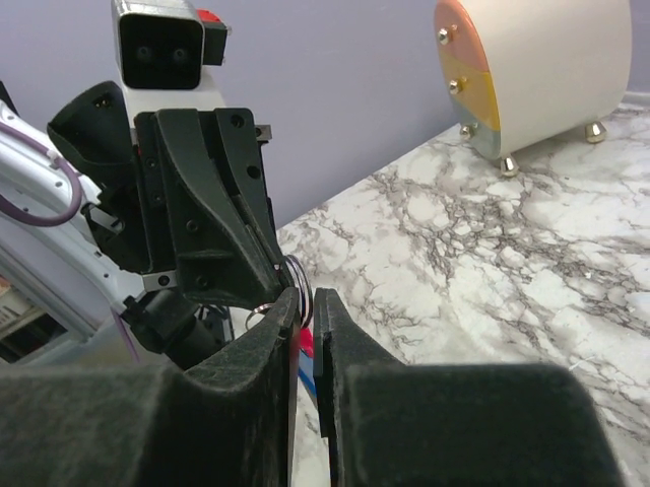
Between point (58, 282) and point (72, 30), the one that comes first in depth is point (72, 30).
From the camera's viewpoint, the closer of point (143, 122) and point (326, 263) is point (143, 122).
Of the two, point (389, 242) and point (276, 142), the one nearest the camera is point (389, 242).
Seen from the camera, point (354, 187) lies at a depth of 79.0 centimetres.
